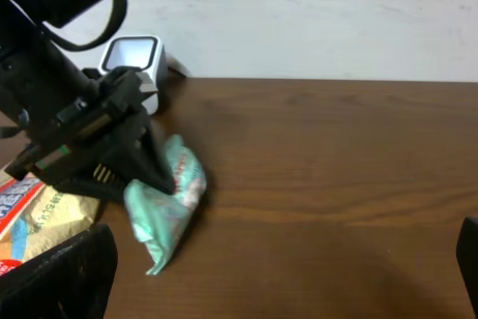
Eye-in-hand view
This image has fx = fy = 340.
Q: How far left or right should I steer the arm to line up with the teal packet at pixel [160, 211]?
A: Should be 98 mm left.
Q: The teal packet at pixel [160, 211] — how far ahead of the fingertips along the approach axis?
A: Close to 148 mm.
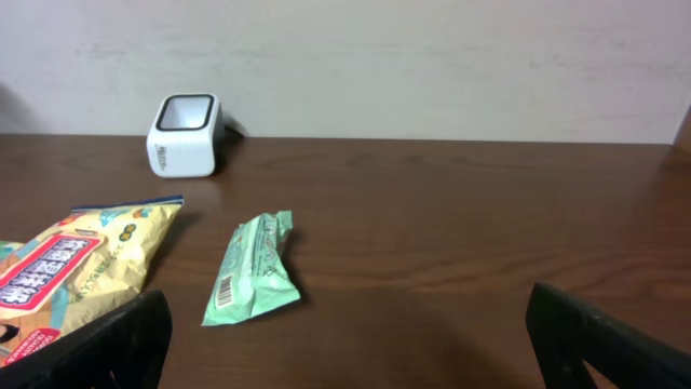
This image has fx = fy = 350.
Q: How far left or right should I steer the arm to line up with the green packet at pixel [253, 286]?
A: Should be 72 mm left.
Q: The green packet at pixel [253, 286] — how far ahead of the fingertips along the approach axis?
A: Close to 151 mm.
